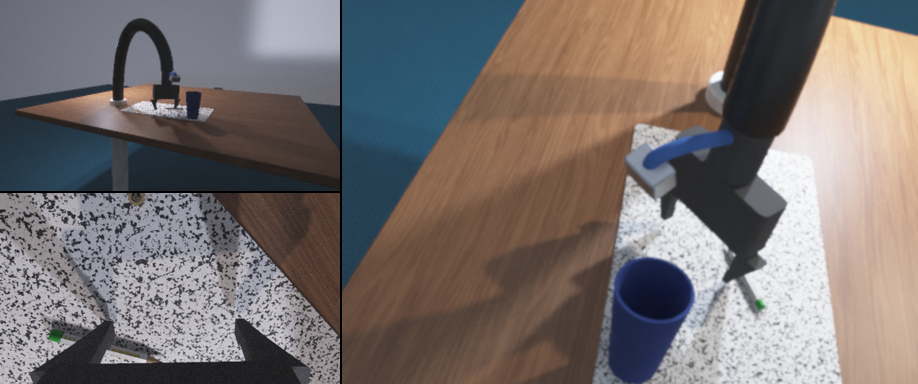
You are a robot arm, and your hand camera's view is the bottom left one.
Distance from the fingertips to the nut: ten centimetres.
